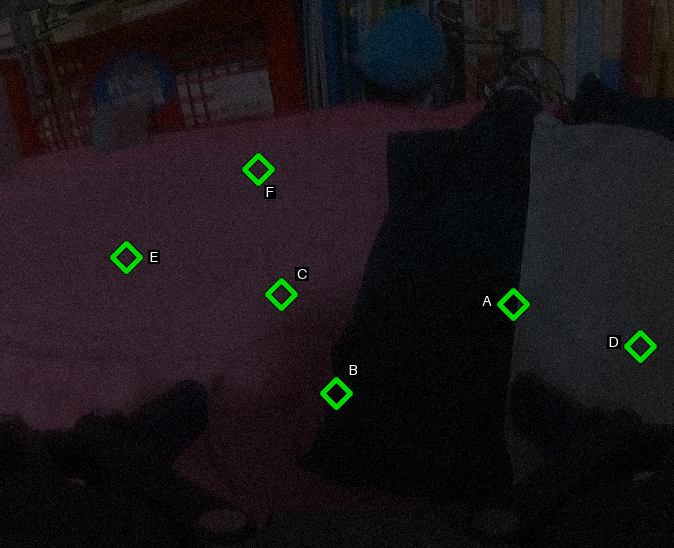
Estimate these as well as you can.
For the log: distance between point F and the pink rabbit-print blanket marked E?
121 mm
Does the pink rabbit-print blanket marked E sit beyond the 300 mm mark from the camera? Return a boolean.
false
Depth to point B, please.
144 mm
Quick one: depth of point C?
211 mm
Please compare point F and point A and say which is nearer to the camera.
point A
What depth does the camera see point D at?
139 mm
